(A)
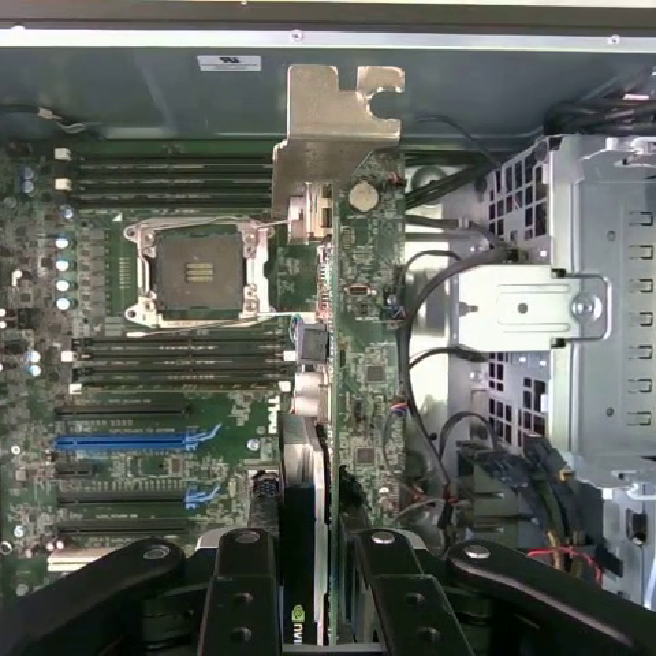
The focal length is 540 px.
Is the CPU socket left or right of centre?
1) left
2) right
1

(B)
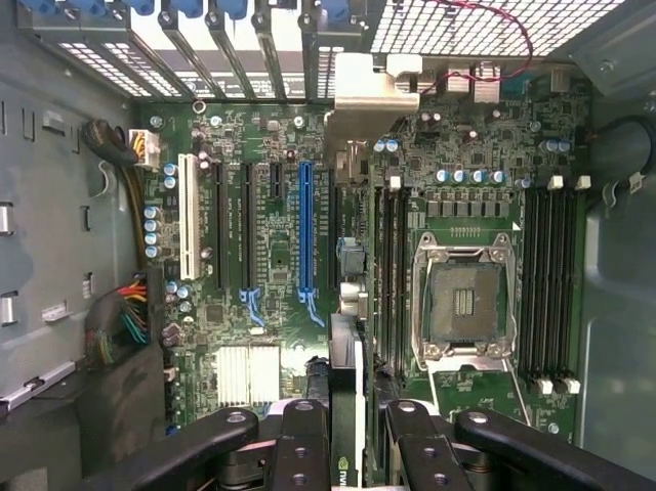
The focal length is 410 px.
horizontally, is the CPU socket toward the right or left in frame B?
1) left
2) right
2

